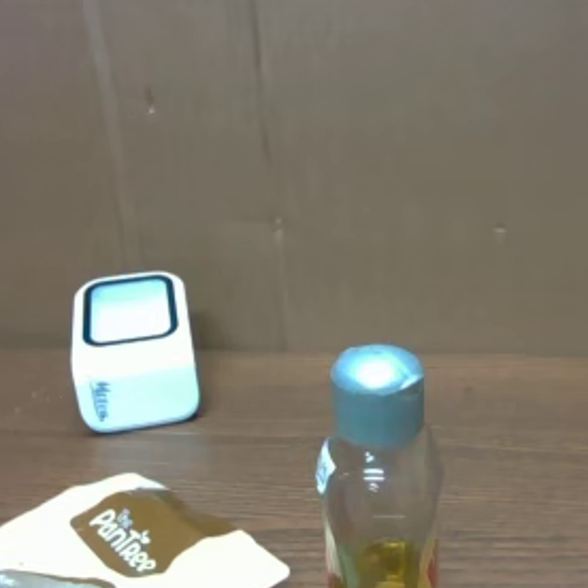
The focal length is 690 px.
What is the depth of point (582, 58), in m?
0.505
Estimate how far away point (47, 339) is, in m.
0.695
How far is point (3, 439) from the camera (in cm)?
52.9
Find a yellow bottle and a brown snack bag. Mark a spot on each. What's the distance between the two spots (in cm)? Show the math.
Yellow bottle: pixel (378, 461), depth ≈ 22.8 cm
Brown snack bag: pixel (111, 572), depth ≈ 34.2 cm
Gap in the image plane ≈ 14.5 cm
Depth gap = 34.2 - 22.8 = 11.4 cm
Total distance = sqrt(gap in the image plane^2 + depth gap^2) = sqrt(14.5^2 + 11.4^2) = 18.4 cm
